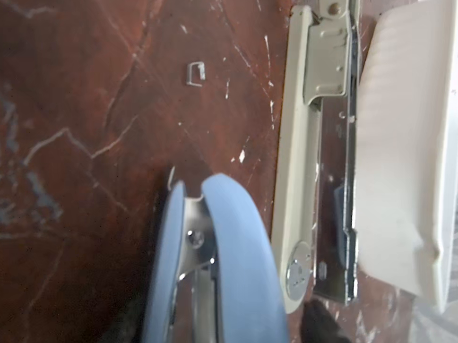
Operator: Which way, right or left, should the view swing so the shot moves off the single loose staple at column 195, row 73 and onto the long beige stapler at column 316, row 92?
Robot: Right.
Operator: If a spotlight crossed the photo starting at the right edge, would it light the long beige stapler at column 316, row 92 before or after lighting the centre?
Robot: Before.
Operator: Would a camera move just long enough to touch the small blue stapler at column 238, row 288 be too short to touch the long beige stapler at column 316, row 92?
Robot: Yes.
